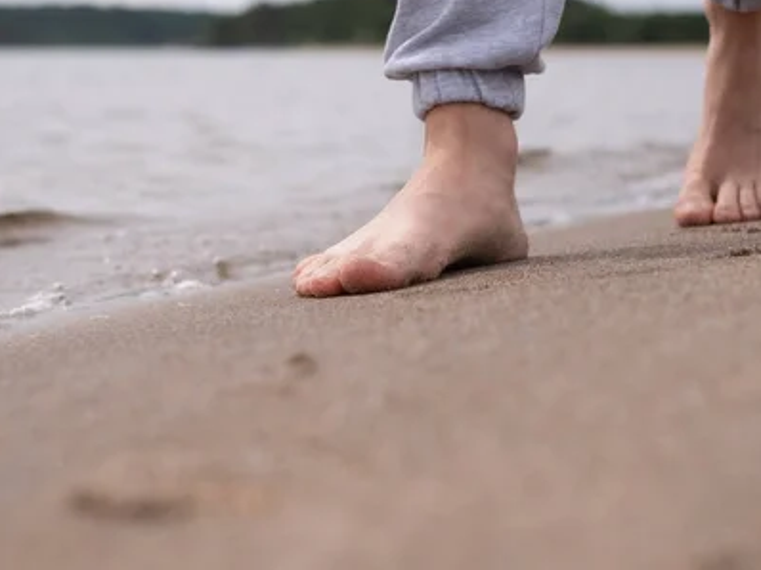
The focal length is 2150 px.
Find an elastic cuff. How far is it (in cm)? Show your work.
Pixel: (469, 90)
Edges: (413, 90), (522, 90)
Size in pixels = 522 - 413 = 109 px
Real size ~ 9.0 cm
Depth = focal length * real size / size in pixels = 2150 * 9.0 / 109 = 177.5 cm
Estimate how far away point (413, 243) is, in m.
1.727
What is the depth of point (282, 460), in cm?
113.0
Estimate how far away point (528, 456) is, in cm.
110.6
